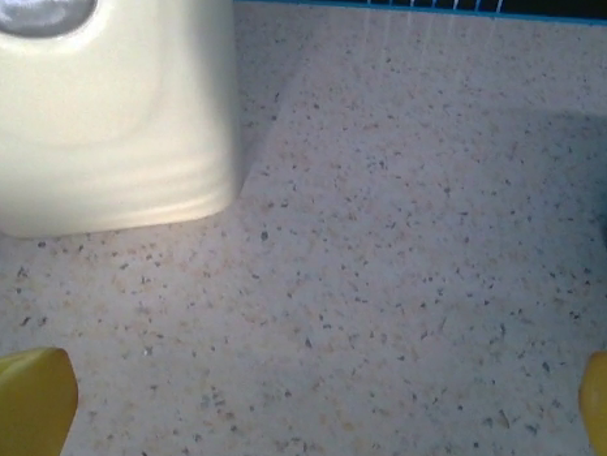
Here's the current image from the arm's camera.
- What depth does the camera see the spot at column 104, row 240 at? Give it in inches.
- Around 9.1 in
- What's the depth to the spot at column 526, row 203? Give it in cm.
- Around 24.9 cm
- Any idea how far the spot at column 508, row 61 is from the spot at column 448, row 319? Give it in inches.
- Around 8.7 in
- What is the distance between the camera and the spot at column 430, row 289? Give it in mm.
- Around 215 mm
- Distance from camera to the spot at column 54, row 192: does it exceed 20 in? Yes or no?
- No
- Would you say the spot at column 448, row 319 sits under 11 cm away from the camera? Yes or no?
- No
